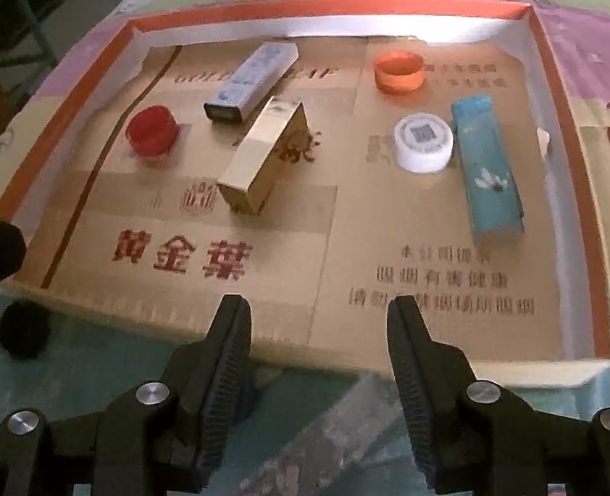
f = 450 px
1. What's the distance between pixel (115, 246) and pixel (380, 406) in centimetres?
15.5 cm
2. What's the distance between pixel (595, 86) and pixel (460, 16) in centimetres?
10.0 cm
3. What's the distance between pixel (602, 373) and pixel (183, 51) in centimetres?
33.8 cm
4. What depth does the camera see pixel (183, 51) at in centimetres?
31.2 cm
5. Give me the depth of pixel (380, 406). (Unit: centimetres)
14.5 cm
